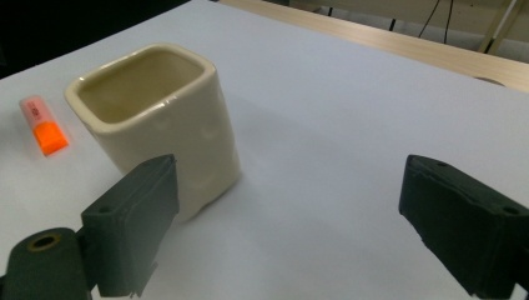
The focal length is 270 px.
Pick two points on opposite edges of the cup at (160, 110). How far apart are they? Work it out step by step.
Real span ≈ 12.3 cm
Edges: (121, 59), (222, 190)
Apparent span = √((222 - 121)² + (190 - 59)²) = 165 px
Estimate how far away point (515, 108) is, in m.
0.265
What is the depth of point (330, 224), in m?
0.205
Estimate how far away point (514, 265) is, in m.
0.062
